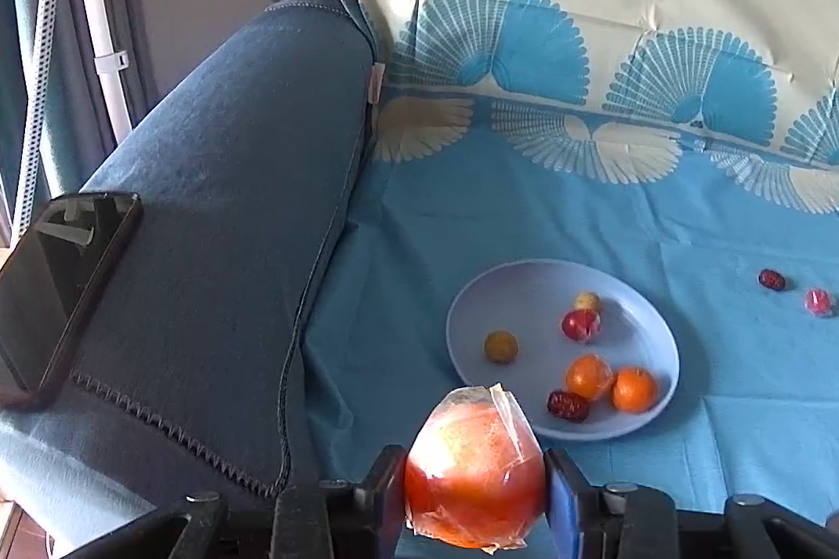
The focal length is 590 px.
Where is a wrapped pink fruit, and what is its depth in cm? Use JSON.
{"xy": [819, 302], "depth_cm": 55.7}
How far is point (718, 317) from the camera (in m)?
0.553
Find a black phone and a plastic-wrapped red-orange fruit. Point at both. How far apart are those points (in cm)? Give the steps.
Black phone: at (45, 298), depth ~ 25.3 cm
Plastic-wrapped red-orange fruit: at (472, 478), depth ~ 12.8 cm
Difference in the image plane ~ 23.9 cm
Depth difference = 25.3 - 12.8 = 12.5 cm
Straight-line distance = sqrt(difference in the image plane**2 + depth difference**2) = sqrt(23.9**2 + 12.5**2) = 27.0 cm
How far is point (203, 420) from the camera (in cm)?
27.9
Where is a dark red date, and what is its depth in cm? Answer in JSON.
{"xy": [568, 405], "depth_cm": 43.5}
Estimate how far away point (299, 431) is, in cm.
37.5
